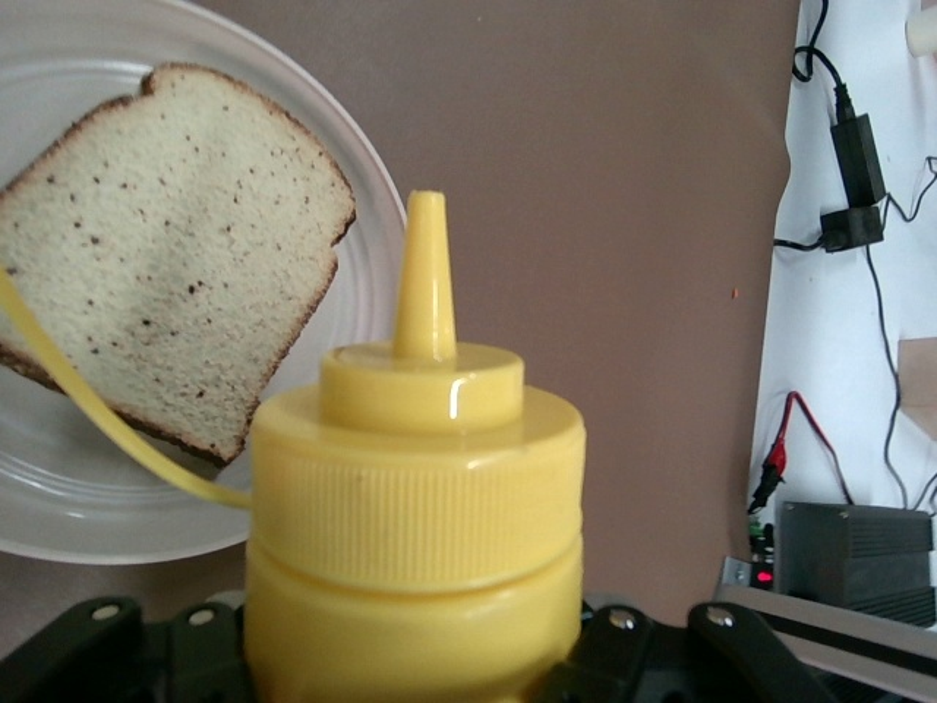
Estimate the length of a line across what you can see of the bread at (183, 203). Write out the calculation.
Actual size ≈ 12.6 cm
Edges: (88, 381), (247, 86)
Size in pixels = √((247 - 88)² + (381 - 86)²) = 335 px
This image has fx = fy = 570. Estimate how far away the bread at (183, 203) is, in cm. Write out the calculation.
Depth = focal length × actual size / size in pixels = 570 × 12.6 / 335 = 21.4 cm
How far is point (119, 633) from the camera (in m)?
0.100
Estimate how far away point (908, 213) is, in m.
0.864
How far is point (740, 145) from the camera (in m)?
0.519
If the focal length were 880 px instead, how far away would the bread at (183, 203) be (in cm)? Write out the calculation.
Depth = focal length × actual size / size in pixels = 880 × 12.6 / 335 = 33.1 cm
